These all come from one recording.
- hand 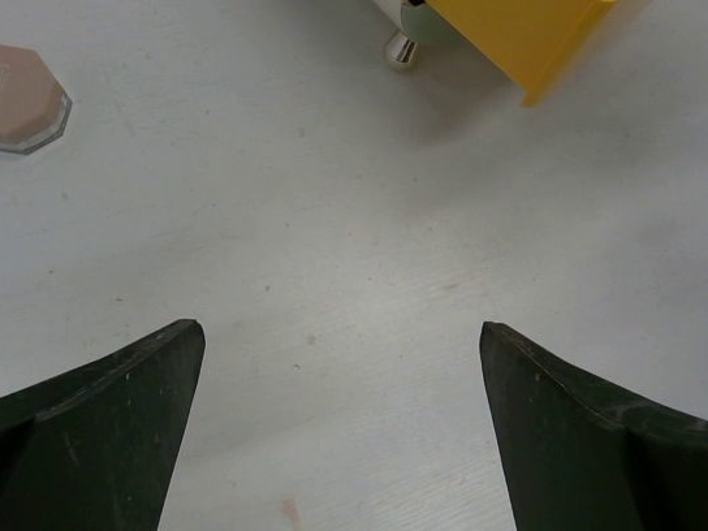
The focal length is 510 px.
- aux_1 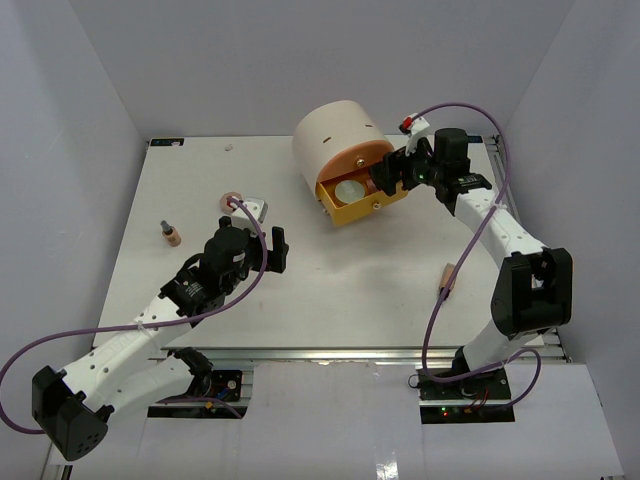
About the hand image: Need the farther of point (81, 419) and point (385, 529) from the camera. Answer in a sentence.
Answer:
The farther one is point (385, 529).
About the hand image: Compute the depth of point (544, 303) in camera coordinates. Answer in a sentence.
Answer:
I'd estimate 0.358 meters.
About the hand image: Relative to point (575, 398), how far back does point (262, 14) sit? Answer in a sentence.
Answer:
Depth difference is 0.311 meters.
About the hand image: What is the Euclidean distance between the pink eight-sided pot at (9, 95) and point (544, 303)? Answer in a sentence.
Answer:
My estimate is 0.382 meters.
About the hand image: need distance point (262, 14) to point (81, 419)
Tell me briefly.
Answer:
approx 0.382 meters
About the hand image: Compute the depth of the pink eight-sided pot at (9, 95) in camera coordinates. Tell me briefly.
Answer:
Estimated at 0.328 meters.
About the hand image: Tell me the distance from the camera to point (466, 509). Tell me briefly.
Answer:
0.315 meters.
